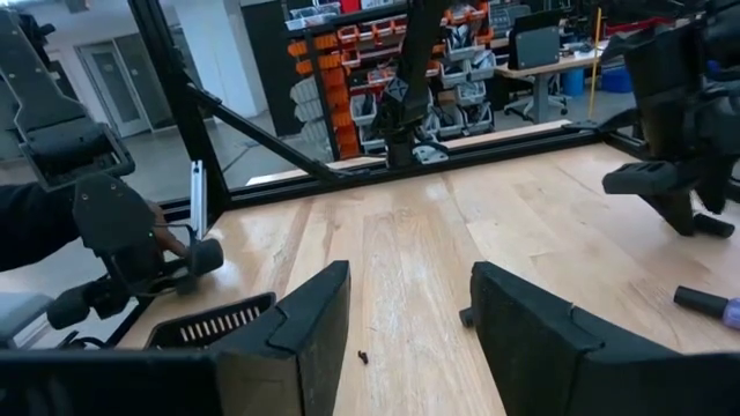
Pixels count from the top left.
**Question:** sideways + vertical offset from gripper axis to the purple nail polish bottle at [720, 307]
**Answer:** right by 25.6 centimeters, down by 11.5 centimeters

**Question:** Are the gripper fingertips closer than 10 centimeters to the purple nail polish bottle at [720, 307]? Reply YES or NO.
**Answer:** NO

